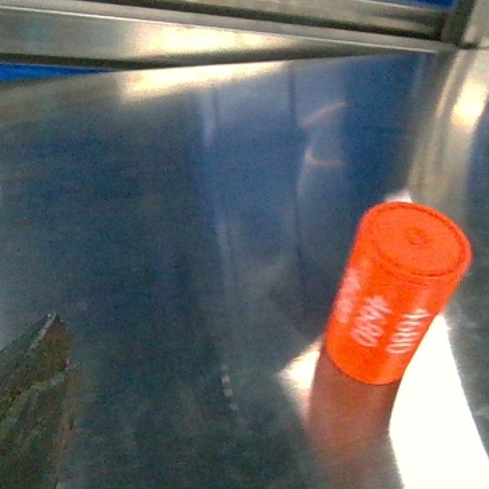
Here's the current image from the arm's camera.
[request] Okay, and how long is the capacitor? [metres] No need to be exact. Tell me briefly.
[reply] Around 0.09 meters long.
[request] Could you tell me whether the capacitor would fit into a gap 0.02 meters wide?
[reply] no
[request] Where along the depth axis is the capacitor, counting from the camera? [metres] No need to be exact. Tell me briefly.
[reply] Close to 0.22 meters.
